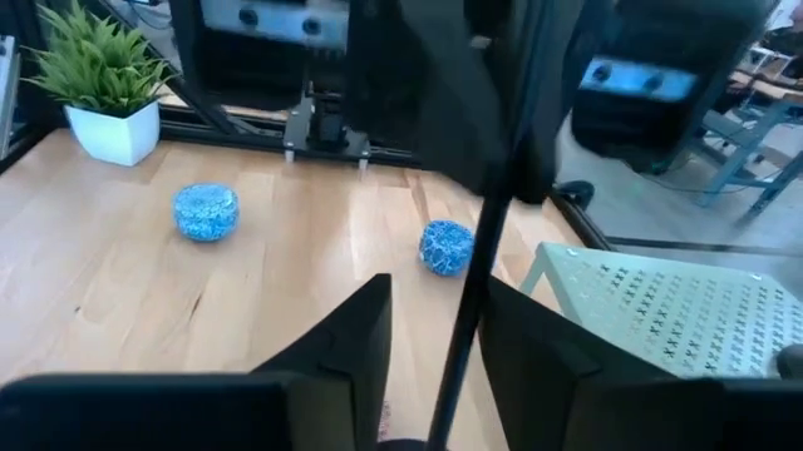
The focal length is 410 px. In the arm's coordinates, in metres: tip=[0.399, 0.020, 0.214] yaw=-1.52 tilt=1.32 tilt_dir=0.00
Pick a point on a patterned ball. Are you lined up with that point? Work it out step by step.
Patterned ball: pixel (447, 238)
Going straight down, the gripper lands at: (439, 291)
Error right in the picture ≈ 0.078 m
Error up in the picture ≈ 0.278 m
Picture right, in the arm's axes = (cos(yaw), sin(yaw)) = (cos(-1.52), sin(-1.52)) = (0.051, -0.999)
Picture up, in the arm's axes = (-sin(yaw), cos(yaw)) = (0.999, 0.051)
Move = error right × picture right + error up × picture up = 0.078 × (0.051, -0.999) + 0.278 × (0.999, 0.051) = (0.282, -0.064) m
New position = tip + move = (0.399, 0.020) + (0.282, -0.064) = (0.681, -0.044) m
Length of the move = √(0.282² + (-0.064)²) = 0.289 m
Lined up (within 0.02 m)? 0.289 ≥ 0.02, so no
